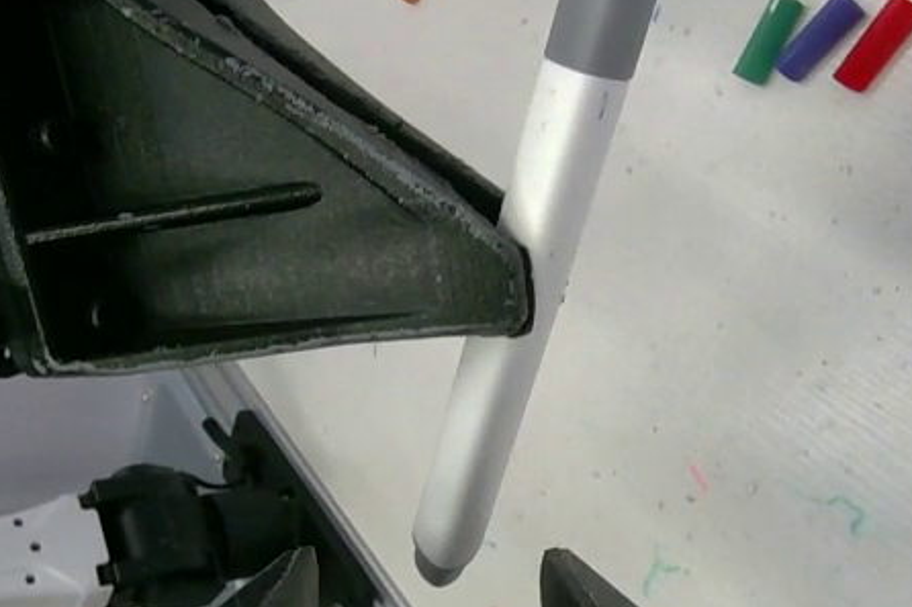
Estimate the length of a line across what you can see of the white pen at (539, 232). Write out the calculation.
Real size ~ 1.2 cm
Edge pixels: (500, 221), (577, 244)
Size in the image = sqrt((577 - 500)**2 + (244 - 221)**2) = 80 px
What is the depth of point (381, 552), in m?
0.521
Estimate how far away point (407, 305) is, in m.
0.125
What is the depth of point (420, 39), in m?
0.452
